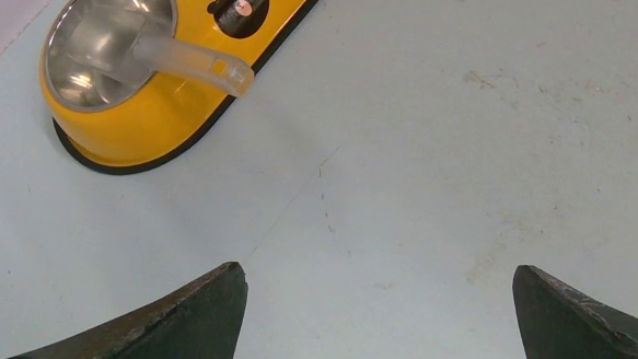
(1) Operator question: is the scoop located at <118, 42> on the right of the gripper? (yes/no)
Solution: No.
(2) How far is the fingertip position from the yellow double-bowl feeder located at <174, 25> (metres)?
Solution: 0.345m.
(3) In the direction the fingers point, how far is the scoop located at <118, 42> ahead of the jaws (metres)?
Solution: 0.325m.
